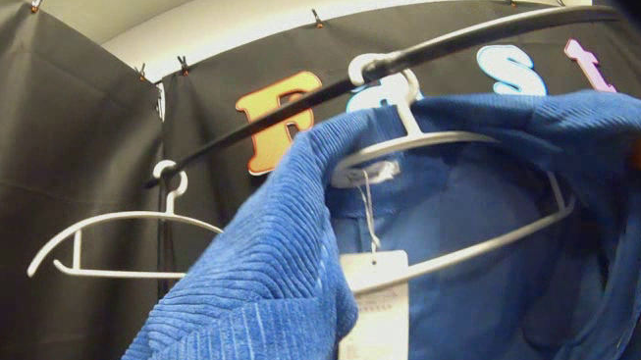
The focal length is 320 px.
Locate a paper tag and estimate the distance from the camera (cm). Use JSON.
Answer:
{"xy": [374, 313], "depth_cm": 20.2}

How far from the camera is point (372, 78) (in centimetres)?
26.7

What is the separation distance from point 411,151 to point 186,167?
0.295 m

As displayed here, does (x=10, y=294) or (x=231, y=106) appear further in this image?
(x=231, y=106)

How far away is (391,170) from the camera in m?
0.235

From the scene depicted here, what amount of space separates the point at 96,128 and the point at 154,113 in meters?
0.325

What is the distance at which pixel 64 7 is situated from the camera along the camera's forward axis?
1.196 m

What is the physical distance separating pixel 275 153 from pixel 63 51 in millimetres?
706

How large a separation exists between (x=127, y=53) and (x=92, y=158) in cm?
153.9

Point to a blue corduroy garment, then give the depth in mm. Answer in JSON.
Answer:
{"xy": [475, 318], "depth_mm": 196}

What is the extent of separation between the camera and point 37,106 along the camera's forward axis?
1.603 ft

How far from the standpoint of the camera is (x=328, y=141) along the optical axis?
20.1 centimetres

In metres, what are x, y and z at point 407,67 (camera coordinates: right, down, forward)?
(0.083, -0.110, 0.252)

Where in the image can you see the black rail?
(475,38)

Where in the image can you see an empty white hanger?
(122, 244)

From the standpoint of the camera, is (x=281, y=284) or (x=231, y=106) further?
(x=231, y=106)

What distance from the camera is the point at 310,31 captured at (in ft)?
3.172

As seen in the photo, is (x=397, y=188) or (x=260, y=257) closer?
(x=260, y=257)

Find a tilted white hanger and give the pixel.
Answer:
(455, 249)

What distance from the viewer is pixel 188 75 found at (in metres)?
1.017

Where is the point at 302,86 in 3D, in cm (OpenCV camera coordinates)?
(-3.7, -31.1, 89.5)

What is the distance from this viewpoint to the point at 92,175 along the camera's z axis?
0.629 metres
